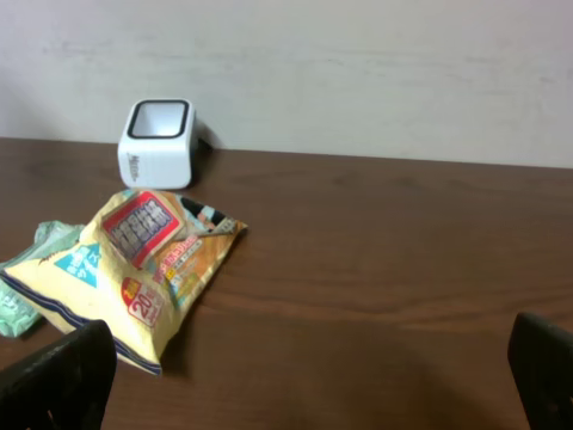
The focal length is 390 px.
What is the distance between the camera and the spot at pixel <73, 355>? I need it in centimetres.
8.1

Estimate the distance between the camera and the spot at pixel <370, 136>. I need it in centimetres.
56.9

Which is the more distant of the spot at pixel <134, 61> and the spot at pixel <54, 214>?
spot at pixel <134, 61>

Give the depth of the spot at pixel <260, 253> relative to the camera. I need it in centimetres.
39.2

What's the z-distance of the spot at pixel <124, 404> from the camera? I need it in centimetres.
25.9

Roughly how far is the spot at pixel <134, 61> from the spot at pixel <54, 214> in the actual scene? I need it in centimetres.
24.3

